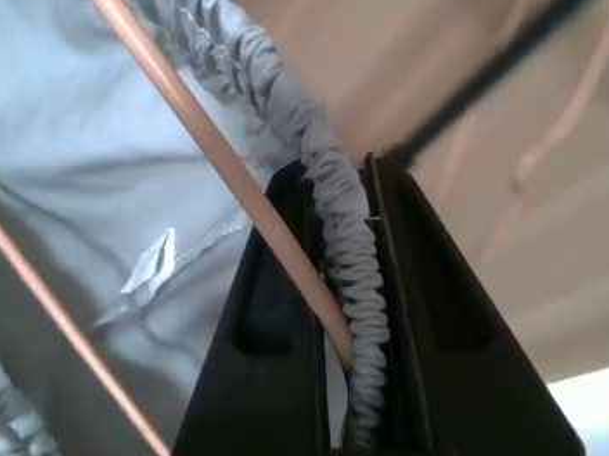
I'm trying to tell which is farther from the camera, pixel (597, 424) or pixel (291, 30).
pixel (597, 424)
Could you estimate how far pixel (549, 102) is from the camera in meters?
0.75
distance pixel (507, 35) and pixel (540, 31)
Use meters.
0.04
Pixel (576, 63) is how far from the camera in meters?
0.69
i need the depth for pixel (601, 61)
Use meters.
0.68
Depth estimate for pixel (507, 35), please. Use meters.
0.68
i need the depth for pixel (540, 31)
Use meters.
0.66
